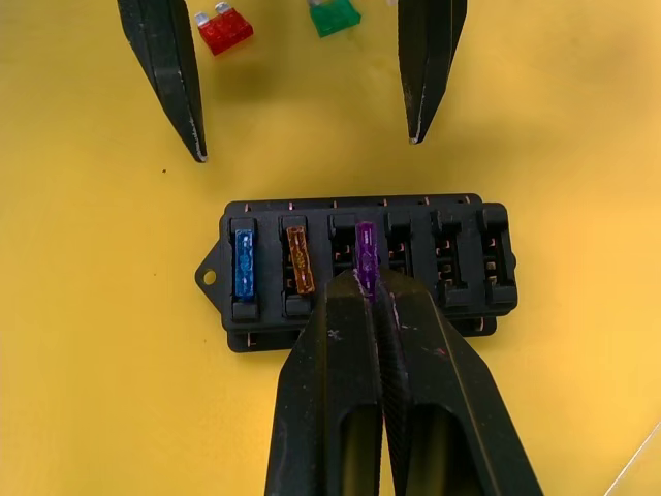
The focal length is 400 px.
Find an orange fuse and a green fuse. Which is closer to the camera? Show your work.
Orange fuse: pixel (298, 261), depth ≈ 11.5 cm
Green fuse: pixel (335, 16), depth ≈ 16.1 cm
Depths: 11.5 < 16.1
Closer to the camera: orange fuse
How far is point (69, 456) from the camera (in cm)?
12.7
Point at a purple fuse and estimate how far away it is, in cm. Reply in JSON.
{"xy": [364, 249], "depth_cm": 10.1}
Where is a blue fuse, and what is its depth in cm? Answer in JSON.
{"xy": [244, 261], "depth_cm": 11.6}
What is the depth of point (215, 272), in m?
0.136
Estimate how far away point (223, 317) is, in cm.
11.7
